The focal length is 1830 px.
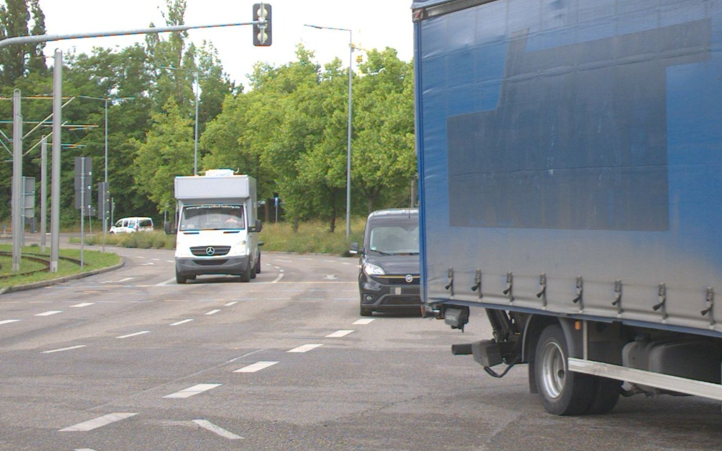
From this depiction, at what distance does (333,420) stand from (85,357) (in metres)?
8.42

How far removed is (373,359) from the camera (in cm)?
2243

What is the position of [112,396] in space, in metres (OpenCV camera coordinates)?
(-2.43, 1.66, 17.95)

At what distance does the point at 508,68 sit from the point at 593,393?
285 cm

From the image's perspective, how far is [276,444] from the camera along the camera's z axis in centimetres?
1368

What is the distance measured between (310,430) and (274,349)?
992 cm

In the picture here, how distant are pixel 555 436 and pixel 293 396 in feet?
14.5

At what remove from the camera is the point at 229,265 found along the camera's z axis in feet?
158

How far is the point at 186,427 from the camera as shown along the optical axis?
14888 mm

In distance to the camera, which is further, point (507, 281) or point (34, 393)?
point (34, 393)

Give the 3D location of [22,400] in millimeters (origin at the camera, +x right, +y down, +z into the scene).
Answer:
(-3242, 1663, 17639)

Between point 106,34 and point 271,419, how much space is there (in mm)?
27633

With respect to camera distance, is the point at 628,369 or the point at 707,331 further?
the point at 628,369

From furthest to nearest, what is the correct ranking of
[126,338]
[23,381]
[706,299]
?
[126,338] > [23,381] > [706,299]

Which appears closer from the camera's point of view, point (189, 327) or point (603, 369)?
point (603, 369)

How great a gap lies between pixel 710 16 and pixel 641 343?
117 inches

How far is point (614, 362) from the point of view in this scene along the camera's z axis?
14772 millimetres

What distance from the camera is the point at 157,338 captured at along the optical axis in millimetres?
26680

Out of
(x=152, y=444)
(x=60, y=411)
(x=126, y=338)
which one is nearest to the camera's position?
(x=152, y=444)

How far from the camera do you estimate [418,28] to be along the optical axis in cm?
1764

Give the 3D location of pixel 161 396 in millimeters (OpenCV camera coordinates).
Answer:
(-1952, 1661, 17933)

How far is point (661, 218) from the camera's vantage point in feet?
42.8

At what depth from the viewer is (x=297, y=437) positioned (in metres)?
14.0
